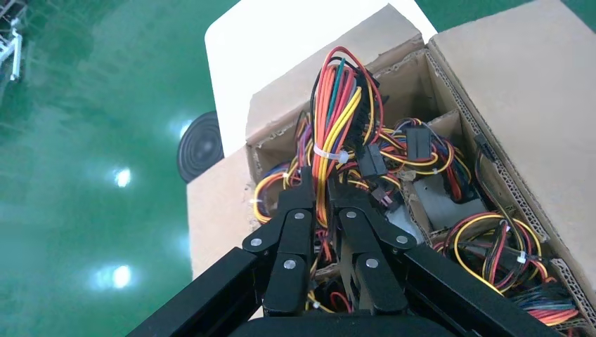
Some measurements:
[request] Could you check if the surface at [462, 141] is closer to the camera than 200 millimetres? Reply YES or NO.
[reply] NO
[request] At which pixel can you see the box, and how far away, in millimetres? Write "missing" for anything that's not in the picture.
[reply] [506, 63], 288 millimetres
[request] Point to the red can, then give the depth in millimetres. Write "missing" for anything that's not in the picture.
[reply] missing
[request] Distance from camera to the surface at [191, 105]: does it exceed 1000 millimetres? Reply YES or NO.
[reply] YES
